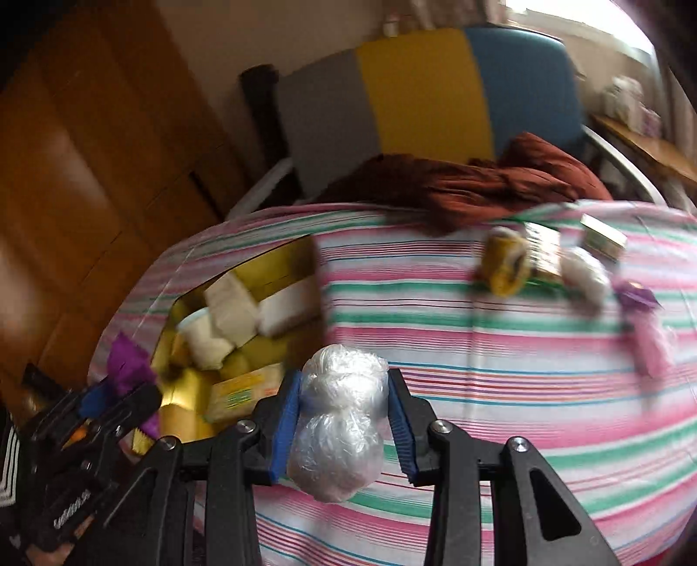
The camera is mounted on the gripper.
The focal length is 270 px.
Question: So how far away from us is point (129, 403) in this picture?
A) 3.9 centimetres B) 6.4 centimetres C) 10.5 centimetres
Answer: C

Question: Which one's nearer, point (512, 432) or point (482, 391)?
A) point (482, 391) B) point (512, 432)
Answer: B

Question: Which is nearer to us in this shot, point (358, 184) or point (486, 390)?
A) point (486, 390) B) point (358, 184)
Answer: A

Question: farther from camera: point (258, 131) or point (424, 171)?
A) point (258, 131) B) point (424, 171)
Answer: A

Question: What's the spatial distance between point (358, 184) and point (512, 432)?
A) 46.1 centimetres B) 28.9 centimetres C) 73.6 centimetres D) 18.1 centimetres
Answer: A

